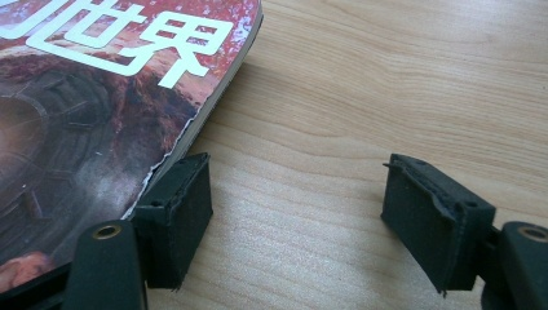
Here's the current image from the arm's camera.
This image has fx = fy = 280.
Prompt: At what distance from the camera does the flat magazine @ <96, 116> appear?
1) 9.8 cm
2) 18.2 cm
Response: 1)

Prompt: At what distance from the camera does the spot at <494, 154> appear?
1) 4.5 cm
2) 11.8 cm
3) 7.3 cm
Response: 2)

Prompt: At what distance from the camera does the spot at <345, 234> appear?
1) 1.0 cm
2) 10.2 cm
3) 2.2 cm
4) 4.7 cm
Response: 2)

